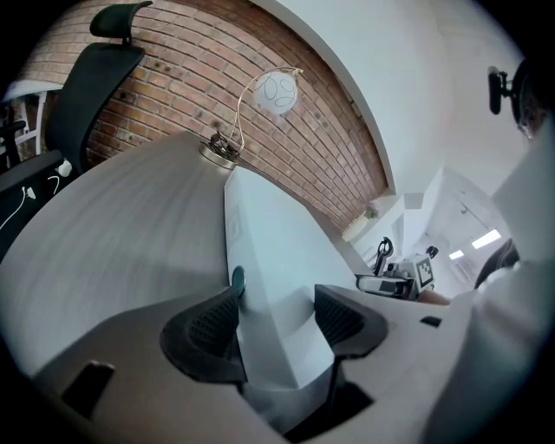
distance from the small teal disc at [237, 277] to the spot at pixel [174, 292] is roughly 6.2 centimeters
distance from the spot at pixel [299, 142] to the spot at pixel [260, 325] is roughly 81.0 centimeters
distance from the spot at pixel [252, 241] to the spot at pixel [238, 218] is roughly 3.7 centimeters
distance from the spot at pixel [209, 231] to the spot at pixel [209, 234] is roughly 0.7 centimeters
